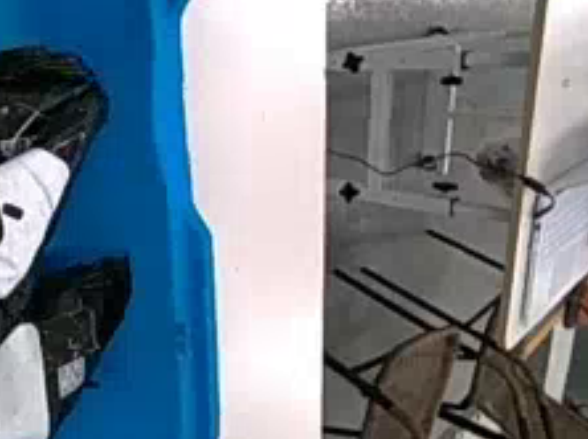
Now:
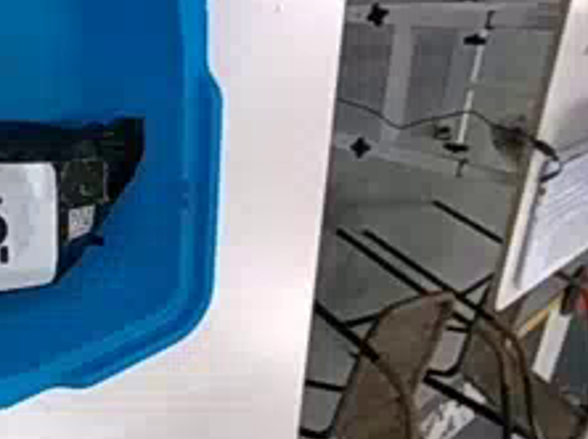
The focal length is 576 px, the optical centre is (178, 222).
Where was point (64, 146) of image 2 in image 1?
[47, 301]
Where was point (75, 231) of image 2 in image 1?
[66, 387]
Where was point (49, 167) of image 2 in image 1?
[31, 329]
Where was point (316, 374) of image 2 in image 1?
[330, 420]
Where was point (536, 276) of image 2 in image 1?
[541, 309]
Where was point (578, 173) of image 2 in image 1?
[570, 200]
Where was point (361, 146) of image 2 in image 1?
[350, 191]
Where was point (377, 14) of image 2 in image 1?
[352, 61]
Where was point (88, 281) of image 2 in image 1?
[84, 429]
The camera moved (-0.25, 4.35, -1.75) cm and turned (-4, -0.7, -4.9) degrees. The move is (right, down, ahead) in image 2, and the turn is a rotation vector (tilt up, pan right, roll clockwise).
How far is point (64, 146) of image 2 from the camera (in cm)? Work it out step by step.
Same point in image 1: (47, 301)
Lens distortion: small
Without the rotation = (47, 301) rotated by (4, 0.7, 4.9) degrees = (51, 249)
Shift in y = 249 - 146 = 103 px
Pixels from centre = 249 - 222 = 27 px
Depth = (focal length · move down - pixels from centre · move ahead) / shift = (576 · 4.35 - 27 · (-1.75)) / 103 = (2505.6 - (-47.25)) / 103 = 2552.85 / 103 = 24.8 cm
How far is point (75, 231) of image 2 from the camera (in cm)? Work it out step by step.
Same point in image 1: (66, 387)
Lens distortion: small
Without the rotation = (66, 387) rotated by (4, 0.7, 4.9) degrees = (63, 334)
Shift in y = 334 - 231 = 103 px
Pixels from centre = 334 - 222 = 112 px
Depth = (focal length · move down - pixels from centre · move ahead) / shift = (576 · 4.35 - 112 · (-1.75)) / 103 = (2505.6 - (-196)) / 103 = 2701.6 / 103 = 26.2 cm
